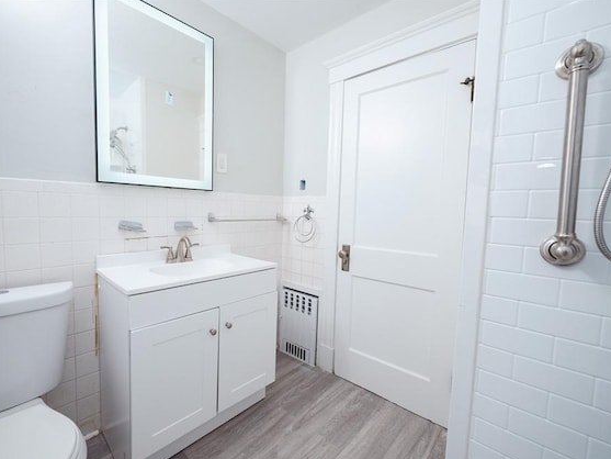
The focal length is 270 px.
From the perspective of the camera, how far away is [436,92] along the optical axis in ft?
5.01

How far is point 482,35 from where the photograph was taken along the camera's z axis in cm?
93

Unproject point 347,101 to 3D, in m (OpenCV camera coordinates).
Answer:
(0.27, -0.86, 1.85)

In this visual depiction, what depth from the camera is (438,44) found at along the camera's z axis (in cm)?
148

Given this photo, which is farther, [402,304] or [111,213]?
[402,304]

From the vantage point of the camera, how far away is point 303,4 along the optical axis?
1.70m

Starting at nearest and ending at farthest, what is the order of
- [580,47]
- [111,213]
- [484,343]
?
[580,47]
[484,343]
[111,213]

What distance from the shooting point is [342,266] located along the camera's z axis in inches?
75.4

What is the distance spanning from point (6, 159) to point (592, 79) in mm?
2037

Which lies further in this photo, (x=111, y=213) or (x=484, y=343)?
(x=111, y=213)

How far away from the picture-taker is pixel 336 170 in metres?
1.91

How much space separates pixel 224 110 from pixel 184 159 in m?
0.47

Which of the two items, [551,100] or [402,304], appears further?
[402,304]

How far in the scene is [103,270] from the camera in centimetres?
127

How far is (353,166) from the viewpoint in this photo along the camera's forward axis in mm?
1836

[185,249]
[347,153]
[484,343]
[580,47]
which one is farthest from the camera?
[347,153]

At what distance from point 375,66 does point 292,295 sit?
1.72m

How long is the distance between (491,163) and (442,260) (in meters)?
0.73

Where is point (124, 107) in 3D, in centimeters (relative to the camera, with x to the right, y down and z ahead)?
(-95, -64, 136)

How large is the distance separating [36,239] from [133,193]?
45 cm

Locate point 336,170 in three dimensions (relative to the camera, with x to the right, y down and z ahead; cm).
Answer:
(20, -41, 191)

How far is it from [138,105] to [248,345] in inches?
56.5

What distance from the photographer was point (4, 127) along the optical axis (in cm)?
105
